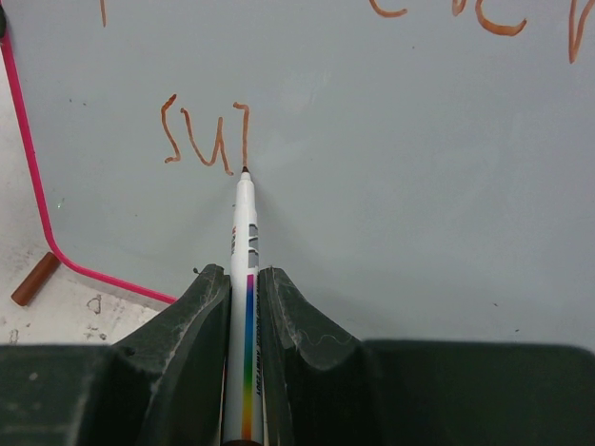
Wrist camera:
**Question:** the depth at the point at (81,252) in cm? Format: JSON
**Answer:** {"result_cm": 25.8}

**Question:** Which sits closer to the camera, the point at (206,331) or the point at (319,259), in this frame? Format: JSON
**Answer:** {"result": "point at (206,331)"}

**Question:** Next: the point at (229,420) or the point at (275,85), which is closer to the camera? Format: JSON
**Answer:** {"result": "point at (229,420)"}

